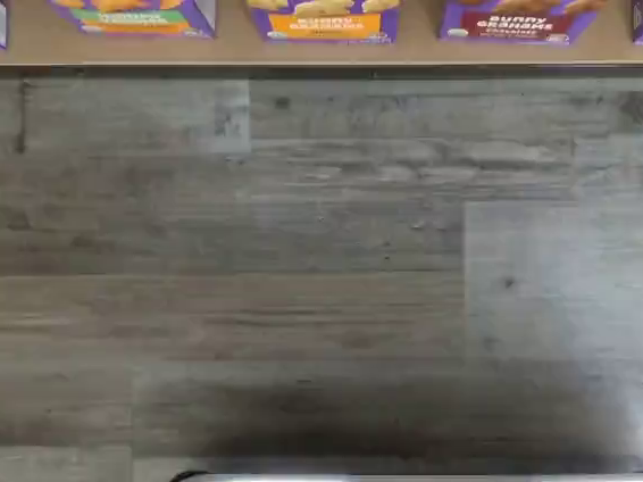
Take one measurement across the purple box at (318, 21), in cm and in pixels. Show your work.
True size ≈ 13.8 cm
Edges: (255, 21), (398, 21)
Apparent size = 398 − 255 = 143 px
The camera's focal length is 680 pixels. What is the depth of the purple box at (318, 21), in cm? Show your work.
Depth = focal length × true size ÷ apparent size = 680 × 13.8 ÷ 143 = 65.6 cm
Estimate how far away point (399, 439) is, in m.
0.793
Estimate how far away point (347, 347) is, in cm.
79.6
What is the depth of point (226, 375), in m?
0.799
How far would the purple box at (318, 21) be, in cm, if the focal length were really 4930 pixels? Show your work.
Depth = focal length × true size ÷ apparent size = 4930 × 13.8 ÷ 143 = 475.8 cm
